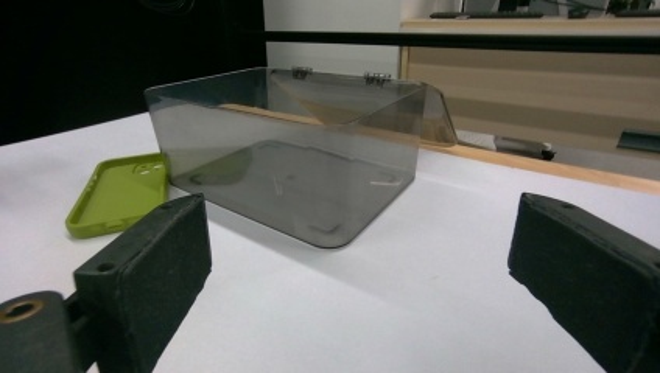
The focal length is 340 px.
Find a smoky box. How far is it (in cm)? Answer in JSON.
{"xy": [288, 167], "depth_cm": 23.8}
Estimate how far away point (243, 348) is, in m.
0.183
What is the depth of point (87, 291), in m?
0.058
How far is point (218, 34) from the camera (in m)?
1.232
